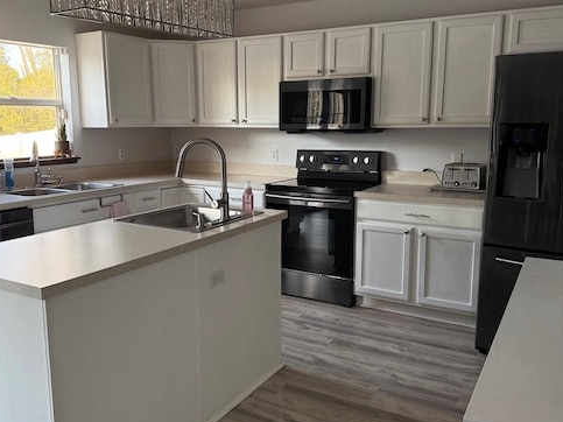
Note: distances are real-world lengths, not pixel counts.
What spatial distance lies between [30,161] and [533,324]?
373 centimetres

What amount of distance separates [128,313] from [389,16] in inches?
127

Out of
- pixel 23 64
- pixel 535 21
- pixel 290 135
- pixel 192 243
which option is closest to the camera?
pixel 192 243

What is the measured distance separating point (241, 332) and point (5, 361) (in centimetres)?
111

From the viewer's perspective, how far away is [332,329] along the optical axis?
11.4ft

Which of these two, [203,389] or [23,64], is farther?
[23,64]

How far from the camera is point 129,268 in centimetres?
179

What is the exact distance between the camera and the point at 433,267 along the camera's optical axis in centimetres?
352

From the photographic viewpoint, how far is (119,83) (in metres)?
4.21

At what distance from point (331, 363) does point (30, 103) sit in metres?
2.98

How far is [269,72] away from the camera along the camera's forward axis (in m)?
4.21

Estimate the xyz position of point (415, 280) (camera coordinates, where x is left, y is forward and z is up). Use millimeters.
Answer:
(-935, 3596, -484)

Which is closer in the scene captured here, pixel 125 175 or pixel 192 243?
pixel 192 243

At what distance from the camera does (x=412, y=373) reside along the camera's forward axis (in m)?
2.88

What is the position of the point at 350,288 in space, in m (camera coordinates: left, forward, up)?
(-0.51, 3.85, -0.58)

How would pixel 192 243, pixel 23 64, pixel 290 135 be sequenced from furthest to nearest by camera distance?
pixel 290 135
pixel 23 64
pixel 192 243

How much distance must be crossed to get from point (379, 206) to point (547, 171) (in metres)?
1.14

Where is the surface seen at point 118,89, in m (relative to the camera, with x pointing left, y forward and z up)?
(1.36, 4.21, 1.01)

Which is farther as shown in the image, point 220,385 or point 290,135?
point 290,135

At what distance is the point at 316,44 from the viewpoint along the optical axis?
13.1 ft

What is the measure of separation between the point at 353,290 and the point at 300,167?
4.05ft

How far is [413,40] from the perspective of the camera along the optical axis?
143 inches

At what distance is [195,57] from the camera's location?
4549 millimetres
